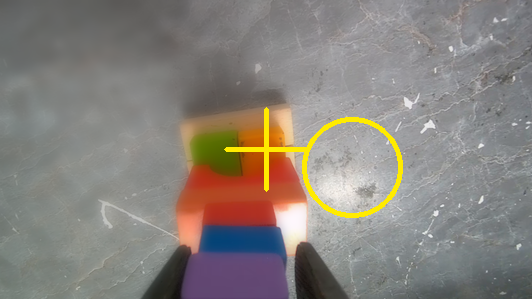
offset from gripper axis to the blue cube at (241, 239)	Left 0.0 centimetres and up 1.6 centimetres.
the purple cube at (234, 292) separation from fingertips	3.0 centimetres.
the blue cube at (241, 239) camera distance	8.5 centimetres.
